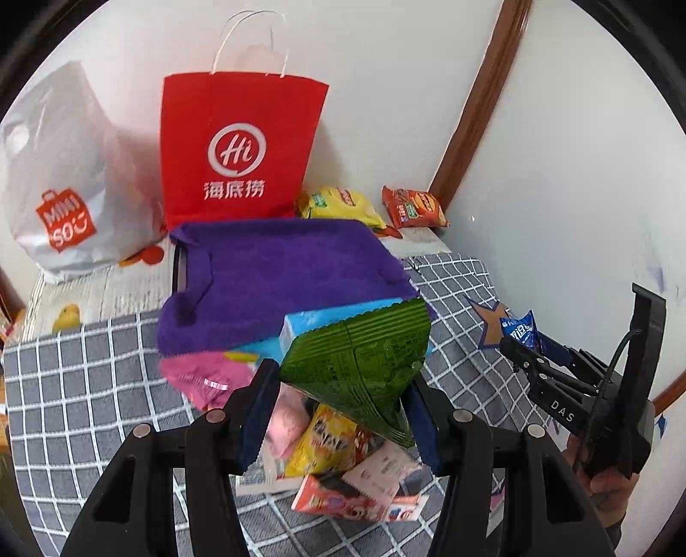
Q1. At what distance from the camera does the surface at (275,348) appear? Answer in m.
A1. Looks like 0.303 m.

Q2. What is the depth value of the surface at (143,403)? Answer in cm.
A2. Approximately 20.5 cm.

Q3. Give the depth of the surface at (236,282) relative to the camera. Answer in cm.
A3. The surface at (236,282) sits about 34.9 cm away.

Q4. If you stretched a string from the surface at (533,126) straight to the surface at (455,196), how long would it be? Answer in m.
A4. I get 0.334 m.

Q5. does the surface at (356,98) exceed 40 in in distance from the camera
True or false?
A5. false

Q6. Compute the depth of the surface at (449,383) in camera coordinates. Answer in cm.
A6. It's 33.7 cm away.

